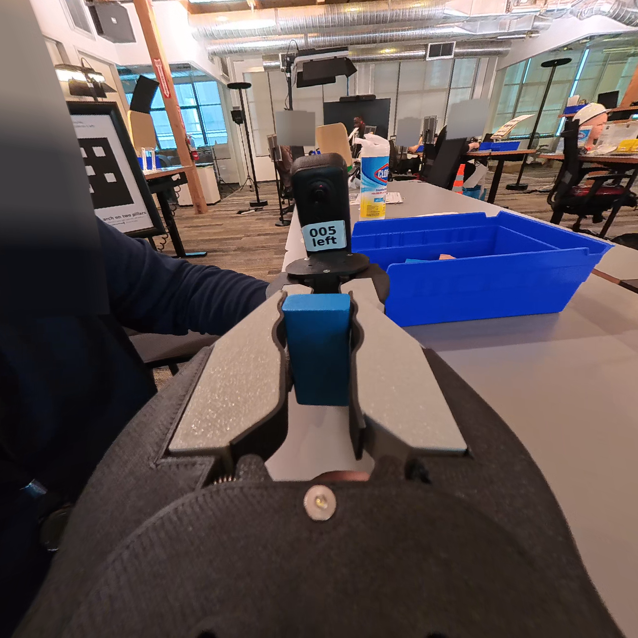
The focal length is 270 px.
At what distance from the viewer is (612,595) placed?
15.3 cm

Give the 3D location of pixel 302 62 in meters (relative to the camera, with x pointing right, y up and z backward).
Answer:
(-0.086, 1.314, -1.370)

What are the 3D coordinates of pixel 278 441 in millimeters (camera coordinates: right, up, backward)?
(-12, -35, -76)

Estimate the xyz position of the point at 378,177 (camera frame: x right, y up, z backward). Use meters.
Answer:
(0.177, 0.420, -0.798)

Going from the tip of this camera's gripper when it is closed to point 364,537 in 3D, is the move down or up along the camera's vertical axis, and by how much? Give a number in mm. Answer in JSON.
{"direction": "down", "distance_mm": 51}

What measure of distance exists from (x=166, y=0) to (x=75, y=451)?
6.839 m

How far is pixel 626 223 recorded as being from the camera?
2.945m

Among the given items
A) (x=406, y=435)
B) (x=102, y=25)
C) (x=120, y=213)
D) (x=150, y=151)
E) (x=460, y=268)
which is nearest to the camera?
(x=406, y=435)

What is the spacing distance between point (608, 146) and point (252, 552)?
3717 millimetres

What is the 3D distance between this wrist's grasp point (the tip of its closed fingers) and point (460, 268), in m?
0.254

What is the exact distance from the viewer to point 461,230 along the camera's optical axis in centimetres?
51.3

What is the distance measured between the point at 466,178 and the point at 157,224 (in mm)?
4711

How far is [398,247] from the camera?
0.521m

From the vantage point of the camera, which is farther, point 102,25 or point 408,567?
point 102,25

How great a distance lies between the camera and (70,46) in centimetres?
378.3

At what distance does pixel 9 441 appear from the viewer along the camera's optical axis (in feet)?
0.698

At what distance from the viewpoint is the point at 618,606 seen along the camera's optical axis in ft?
0.490

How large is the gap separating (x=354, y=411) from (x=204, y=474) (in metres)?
0.038

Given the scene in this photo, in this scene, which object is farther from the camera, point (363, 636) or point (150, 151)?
point (150, 151)

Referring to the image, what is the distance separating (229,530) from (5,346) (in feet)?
1.002

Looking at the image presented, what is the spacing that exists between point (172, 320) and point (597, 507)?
1.541 ft

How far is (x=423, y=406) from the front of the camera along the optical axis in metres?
0.073

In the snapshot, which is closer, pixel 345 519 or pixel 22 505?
pixel 345 519

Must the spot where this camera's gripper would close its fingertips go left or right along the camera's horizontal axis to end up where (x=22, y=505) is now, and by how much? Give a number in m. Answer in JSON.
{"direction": "left", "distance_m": 0.229}

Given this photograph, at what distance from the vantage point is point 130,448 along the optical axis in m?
0.062

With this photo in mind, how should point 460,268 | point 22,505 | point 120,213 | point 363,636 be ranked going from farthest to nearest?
point 120,213 > point 460,268 > point 22,505 > point 363,636

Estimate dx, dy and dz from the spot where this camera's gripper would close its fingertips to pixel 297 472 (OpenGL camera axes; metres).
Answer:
(-0.017, -0.141, -0.069)
